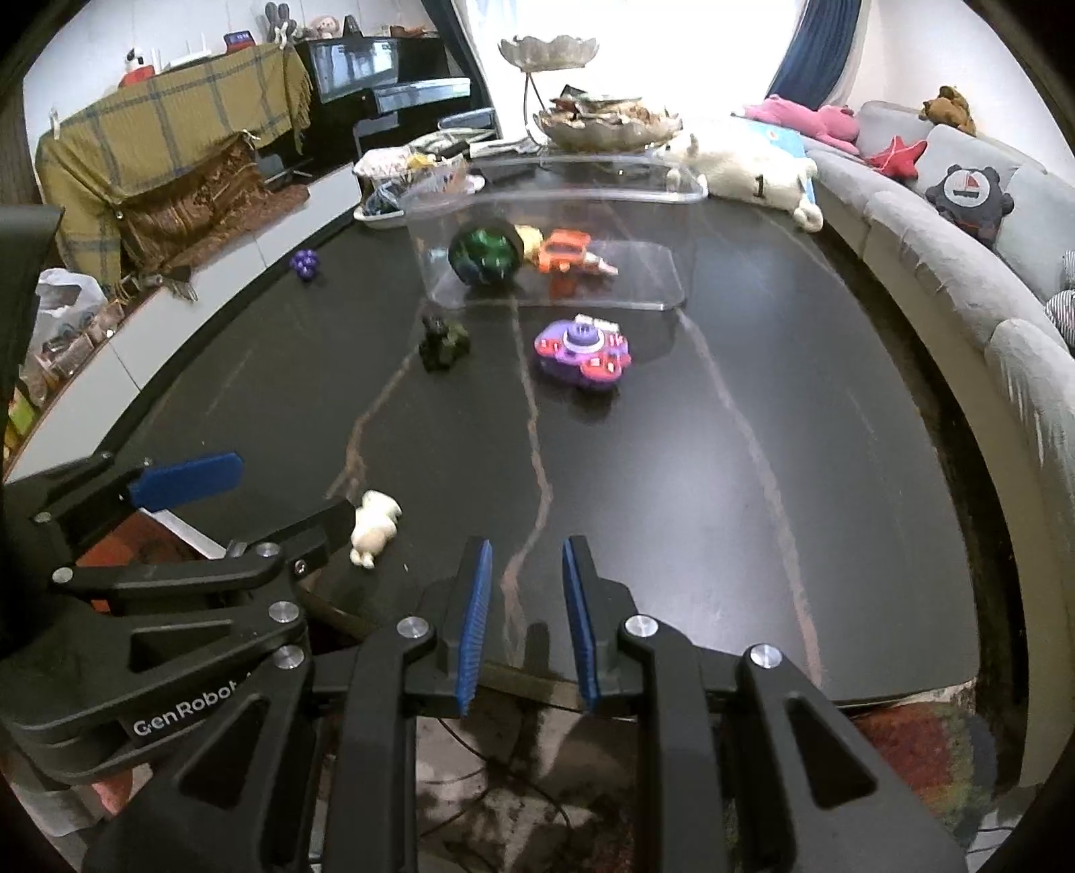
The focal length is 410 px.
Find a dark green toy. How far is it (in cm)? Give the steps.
Pixel: (443, 344)
Edge pixels: (444, 318), (444, 370)
Apparent size = 370 - 318 = 52 px
Actual size ≈ 3.4 cm
Depth = focal length * actual size / apparent size = 410 * 3.4 / 52 = 26.8 cm
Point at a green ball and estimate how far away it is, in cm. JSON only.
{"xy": [484, 255], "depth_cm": 29.7}
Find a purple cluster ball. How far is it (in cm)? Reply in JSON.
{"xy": [306, 264], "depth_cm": 41.9}
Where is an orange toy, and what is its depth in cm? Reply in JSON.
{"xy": [568, 250], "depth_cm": 27.6}
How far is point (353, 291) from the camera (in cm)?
38.3
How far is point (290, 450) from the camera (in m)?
0.239
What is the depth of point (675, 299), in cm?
29.6
